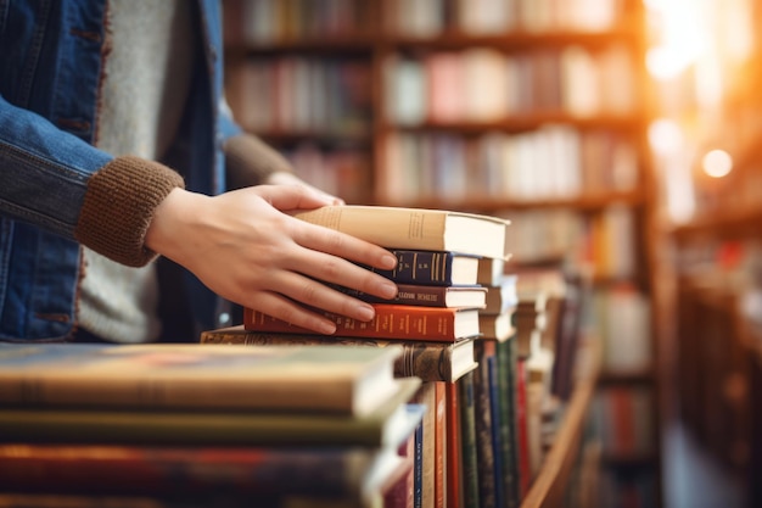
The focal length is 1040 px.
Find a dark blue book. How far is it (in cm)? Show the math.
Position in the image: (432, 268)
Edges: (369, 267), (477, 269)
Size in pixels = √((477 − 369)² + (269 − 267)²) = 108 px
Physical size ≈ 8.1 cm
Depth = focal length × physical size ÷ size in pixels = 1040 × 8.1 ÷ 108 = 78.0 cm
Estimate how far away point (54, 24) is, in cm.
91.8
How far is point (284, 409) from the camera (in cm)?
58.7
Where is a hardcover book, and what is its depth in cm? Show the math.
Position in the image: (403, 364)
Edges: (201, 333), (476, 364)
Size in pixels = √((476 − 201)² + (364 − 333)²) = 277 px
Physical size ≈ 19.9 cm
Depth = focal length × physical size ÷ size in pixels = 1040 × 19.9 ÷ 277 = 74.7 cm
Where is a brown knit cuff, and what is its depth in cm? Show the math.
Position in the image: (123, 207)
Edges: (101, 254), (147, 161)
Size in pixels = √((147 − 101)² + (254 − 161)²) = 104 px
Physical size ≈ 7.6 cm
Depth = focal length × physical size ÷ size in pixels = 1040 × 7.6 ÷ 104 = 76.0 cm
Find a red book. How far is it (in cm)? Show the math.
Position in the image: (385, 323)
Edges: (244, 323), (477, 323)
Size in pixels = 477 − 244 = 233 px
Physical size ≈ 17.3 cm
Depth = focal length × physical size ÷ size in pixels = 1040 × 17.3 ÷ 233 = 77.2 cm
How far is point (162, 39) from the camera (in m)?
1.029
